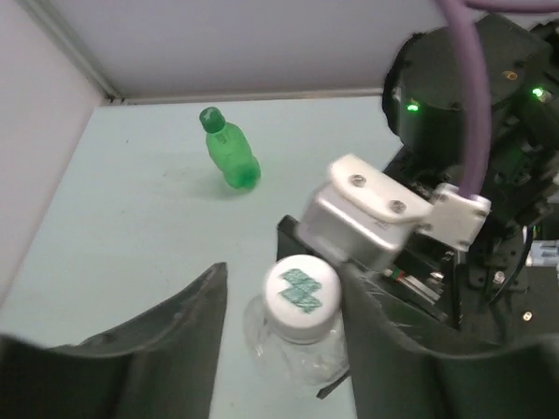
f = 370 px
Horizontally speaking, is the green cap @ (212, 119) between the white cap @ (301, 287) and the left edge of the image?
yes
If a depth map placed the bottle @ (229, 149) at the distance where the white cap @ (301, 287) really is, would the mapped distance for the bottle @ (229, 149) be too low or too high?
too low
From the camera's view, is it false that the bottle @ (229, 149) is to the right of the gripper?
yes
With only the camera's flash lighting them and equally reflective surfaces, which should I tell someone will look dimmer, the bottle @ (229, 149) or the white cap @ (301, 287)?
the bottle
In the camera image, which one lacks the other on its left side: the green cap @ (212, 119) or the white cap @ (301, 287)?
the green cap
